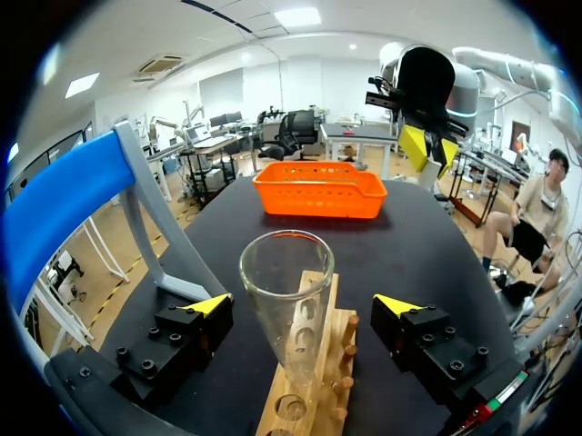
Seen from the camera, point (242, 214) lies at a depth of 1.5 feet.
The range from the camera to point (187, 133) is 5.4 feet.
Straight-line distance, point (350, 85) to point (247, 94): 9.1 feet.
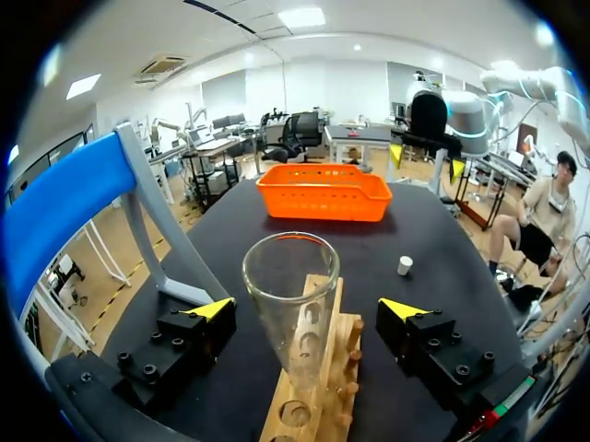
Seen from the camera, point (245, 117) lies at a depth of 15.3 feet.
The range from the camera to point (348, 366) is 0.5 feet.
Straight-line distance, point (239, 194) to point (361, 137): 4.5 feet.
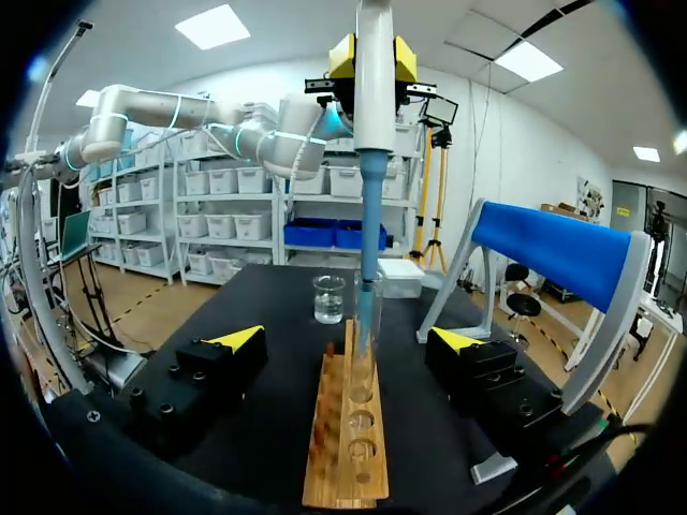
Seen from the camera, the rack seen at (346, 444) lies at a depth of 0.4 feet.
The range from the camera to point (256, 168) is 5.7 feet.
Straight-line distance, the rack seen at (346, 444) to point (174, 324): 6.3 feet.
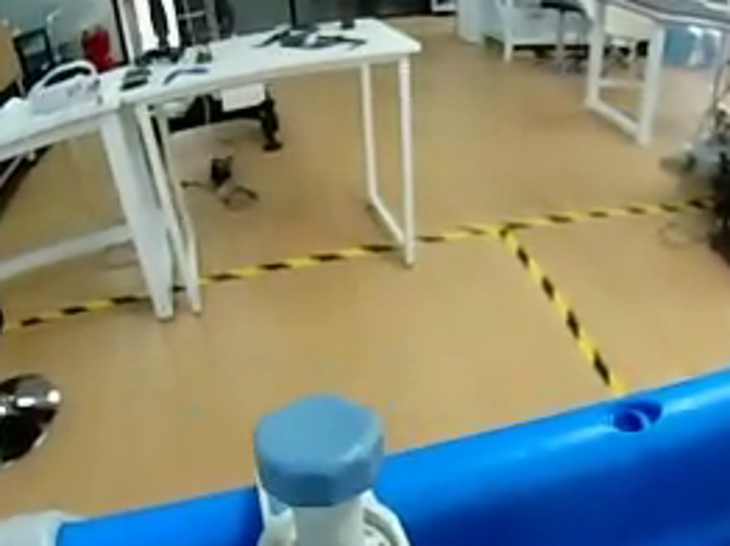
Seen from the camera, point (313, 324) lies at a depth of 5.8 feet.
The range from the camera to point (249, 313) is 6.0 feet.
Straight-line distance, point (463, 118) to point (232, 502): 10.2 feet.
